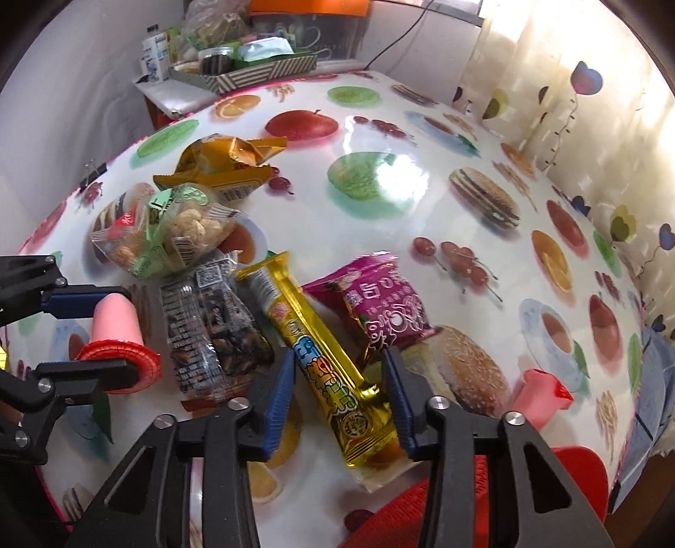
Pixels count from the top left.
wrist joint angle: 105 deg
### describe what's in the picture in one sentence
Several wrapped snacks lie on a table with a food-print cover, with black gripper jaws in the foreground, a patterned curtain on the right and a cluttered box at the back.

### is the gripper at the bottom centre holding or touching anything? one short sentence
Its jaws are open on either side of a yellow snack packet, but it doesn't look like it's gripping it.

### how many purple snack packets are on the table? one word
One

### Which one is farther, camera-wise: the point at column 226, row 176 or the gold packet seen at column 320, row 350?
The point at column 226, row 176 is the farther one.

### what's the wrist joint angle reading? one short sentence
The wrist joint angle reads 105 degrees.

